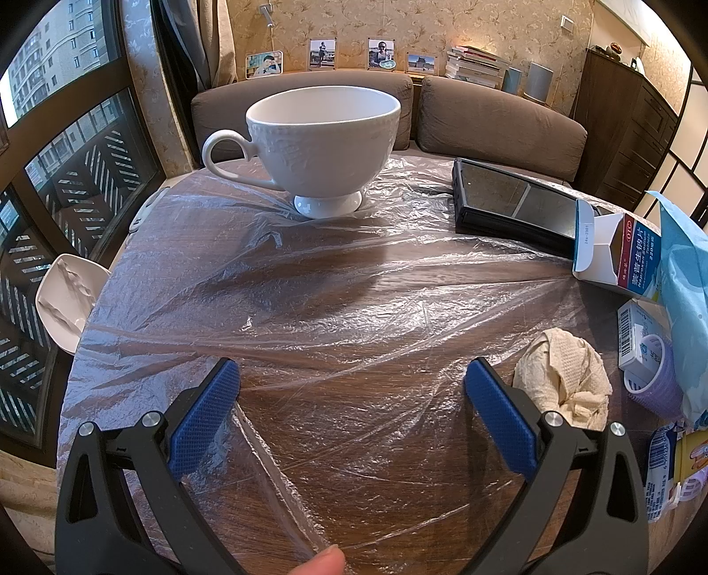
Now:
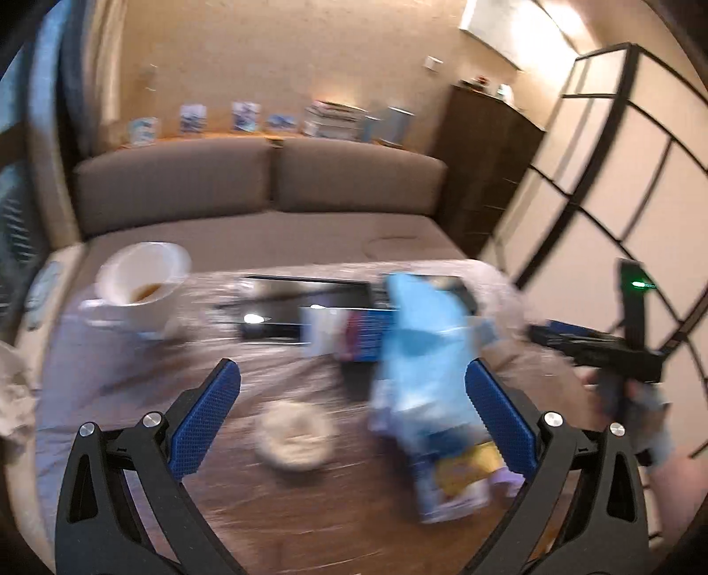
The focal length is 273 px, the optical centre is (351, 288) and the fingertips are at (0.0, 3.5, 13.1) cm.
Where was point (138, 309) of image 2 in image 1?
[328, 130]
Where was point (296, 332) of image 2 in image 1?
[532, 236]
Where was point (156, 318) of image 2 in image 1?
[347, 166]
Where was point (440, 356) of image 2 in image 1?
out of view
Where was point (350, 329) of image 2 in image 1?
[626, 241]
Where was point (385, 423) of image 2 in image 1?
[648, 384]
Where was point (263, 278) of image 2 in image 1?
[477, 165]
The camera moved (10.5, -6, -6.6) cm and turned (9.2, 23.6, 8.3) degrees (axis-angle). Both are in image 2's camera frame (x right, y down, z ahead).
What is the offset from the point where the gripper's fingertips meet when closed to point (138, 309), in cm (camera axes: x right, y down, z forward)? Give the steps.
In image 1: (328, 130)
Lens distortion: too large to triangulate
Depth ≈ 16.0 cm
Right of the camera ≈ -16.2 cm
Down from the camera ≈ 1.6 cm
Offset = (right, down, depth) - fingertips = (-16.2, 1.6, 16.0) - (0.0, 3.5, 13.1) = (-16.2, -1.9, 2.9) cm
Is that point where the fingertips would close? no
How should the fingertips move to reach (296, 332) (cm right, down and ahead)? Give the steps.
In image 1: (532, 236)
Lens distortion: too large to triangulate
Depth ≈ 25.5 cm
Right of the camera = (x - centre x) * depth / focal length = (296 - 351) * 25.5 / 273 = -5.1 cm
Down from the camera = (y - centre y) * depth / focal length = (332 - 288) * 25.5 / 273 = 4.1 cm
Offset = (right, down, depth) - fingertips = (-5.1, 4.1, 25.5) - (0.0, 3.5, 13.1) = (-5.1, 0.6, 12.4) cm
Is that point where the fingertips would close? no
